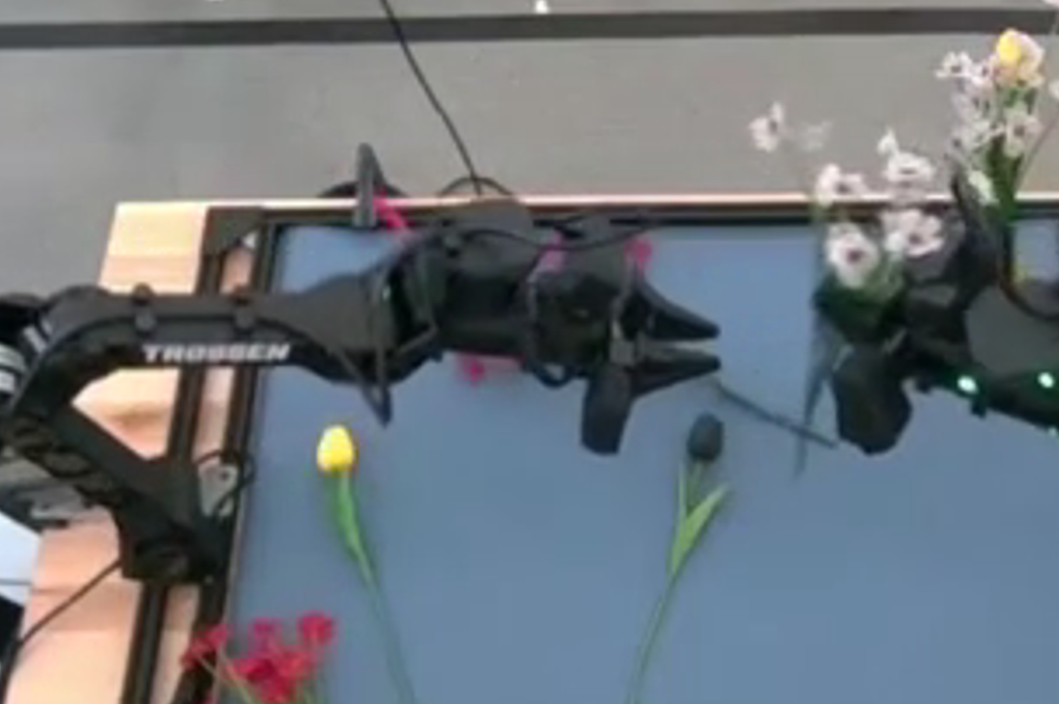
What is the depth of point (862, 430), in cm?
70.7
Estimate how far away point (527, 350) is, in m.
0.793
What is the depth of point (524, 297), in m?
0.788
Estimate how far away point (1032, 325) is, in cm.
61.8
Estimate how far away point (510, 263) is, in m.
0.711
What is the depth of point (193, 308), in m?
0.708
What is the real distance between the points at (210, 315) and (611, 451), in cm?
27.8
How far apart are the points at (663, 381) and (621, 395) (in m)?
0.078
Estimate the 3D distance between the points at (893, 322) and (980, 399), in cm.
7.7
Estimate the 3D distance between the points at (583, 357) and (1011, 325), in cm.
30.9
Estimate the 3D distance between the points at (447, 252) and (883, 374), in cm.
28.6
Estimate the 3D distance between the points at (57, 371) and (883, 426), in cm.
51.2
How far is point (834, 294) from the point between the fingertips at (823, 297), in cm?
1.0
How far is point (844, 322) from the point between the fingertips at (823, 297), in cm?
2.9
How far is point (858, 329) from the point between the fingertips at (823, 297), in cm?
4.2
